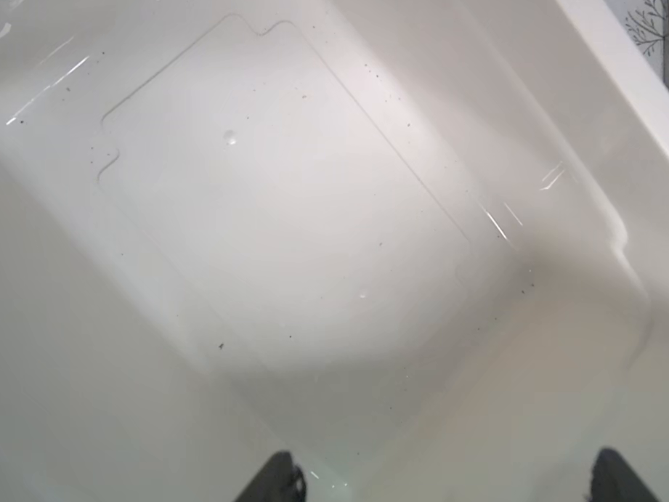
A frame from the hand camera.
**Question:** Which is farther from the spot the photo was taken from, the white bin at <611, 158> or pixel <35, 172>?
(1) pixel <35, 172>
(2) the white bin at <611, 158>
**Answer:** 1

**Question:** Which is farther from the spot the photo was taken from, pixel <361, 229> or pixel <571, 450>?
(1) pixel <361, 229>
(2) pixel <571, 450>
**Answer:** 1

**Question:** Which is farther from the spot the photo was taken from, pixel <420, 389> or pixel <526, 130>?
(1) pixel <526, 130>
(2) pixel <420, 389>
**Answer:** 2

**Question:** Which is farther from the spot the photo was taken from, pixel <650, 181> or pixel <282, 271>?
(1) pixel <650, 181>
(2) pixel <282, 271>
**Answer:** 2

**Question:** How far is pixel <361, 229> away from the white bin at <611, 158>?
(1) 0.567 metres
(2) 0.254 metres
(3) 0.379 metres
(4) 0.170 metres
**Answer:** 4

